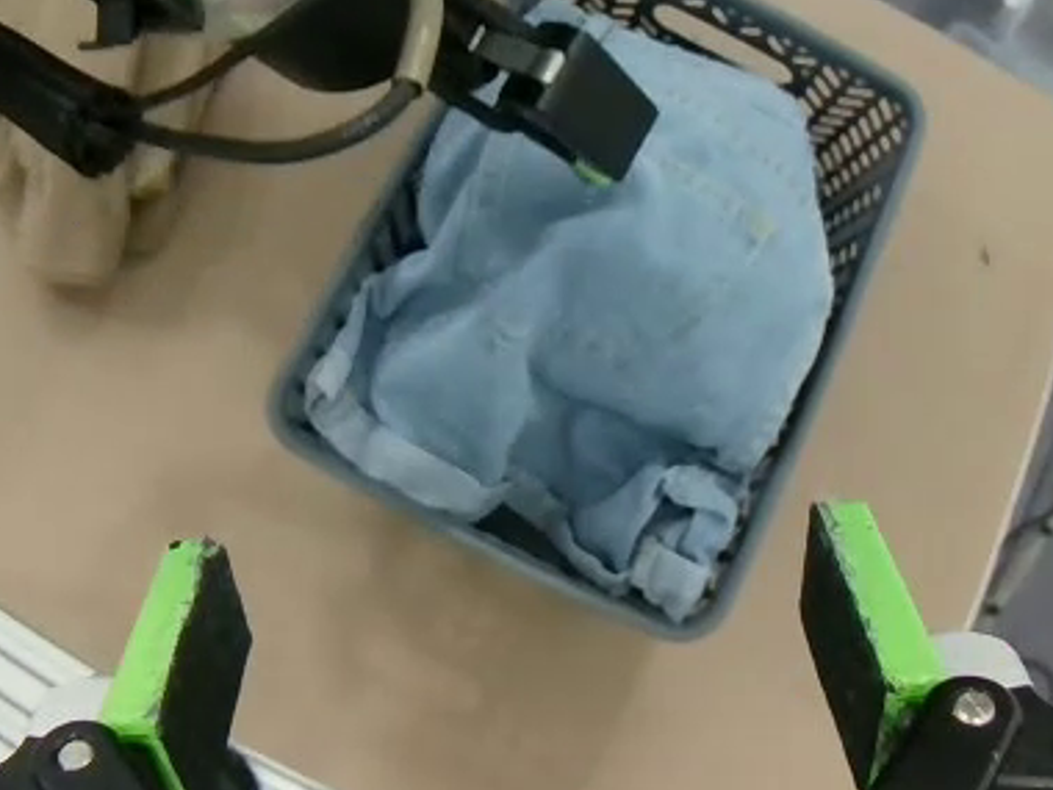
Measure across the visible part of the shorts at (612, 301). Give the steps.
True size ~ 18.9 cm
Endpoints: (416, 211), (799, 387)
Size in pixels = sqrt((799 - 416)**2 + (387 - 211)**2) = 422 px
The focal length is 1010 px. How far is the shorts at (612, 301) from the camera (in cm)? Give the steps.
Distance from the camera = focal length * true size / size in pixels = 1010 * 18.9 / 422 = 45.2 cm
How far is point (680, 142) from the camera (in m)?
0.431
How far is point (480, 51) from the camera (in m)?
0.287
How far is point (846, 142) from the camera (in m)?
0.556
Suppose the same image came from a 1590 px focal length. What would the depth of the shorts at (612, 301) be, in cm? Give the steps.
Distance from the camera = focal length * true size / size in pixels = 1590 * 18.9 / 422 = 71.2 cm
